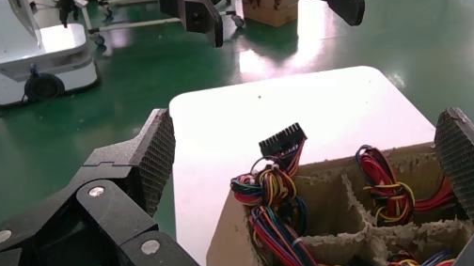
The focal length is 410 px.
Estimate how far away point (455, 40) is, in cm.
288.6
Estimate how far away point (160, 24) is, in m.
3.243
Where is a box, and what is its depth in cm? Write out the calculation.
Pixel: (268, 7)
Edges: (243, 8), (297, 8)
Span in the image = 297 - 243 = 54 px
Physical span ~ 42.2 cm
Depth = focal length * physical span / span in the image = 410 * 42.2 / 54 = 320.4 cm
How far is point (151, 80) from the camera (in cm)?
253.7
